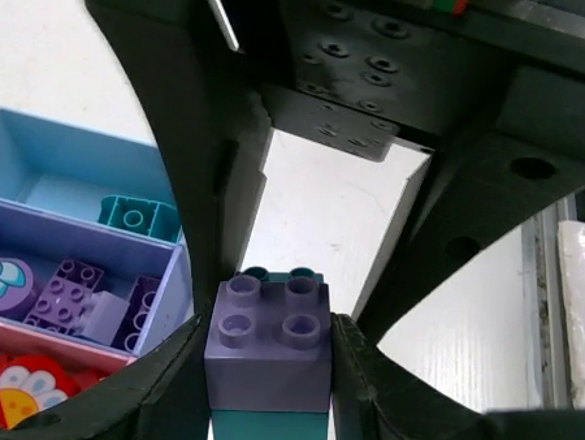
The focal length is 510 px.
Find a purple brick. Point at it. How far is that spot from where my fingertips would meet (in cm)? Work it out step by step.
Where the fingertips would meet: at (269, 324), depth ~ 14.9 cm
Purple brick: at (267, 349), depth ~ 12.3 cm
Forward = object depth - fingertip depth = 12.3 - 14.9 = -2.6 cm
Right of the fingertips ~ 0.0 cm
Down from the fingertips ~ 0.3 cm
Distance = sqrt(forward**2 + right**2 + down**2) = sqrt((-2.6)**2 + 0.0**2 + 0.3**2) = 2.6 cm
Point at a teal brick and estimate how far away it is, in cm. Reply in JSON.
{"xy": [267, 434], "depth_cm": 13.9}
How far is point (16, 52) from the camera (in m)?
0.48
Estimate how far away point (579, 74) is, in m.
0.08
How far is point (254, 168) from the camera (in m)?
0.15
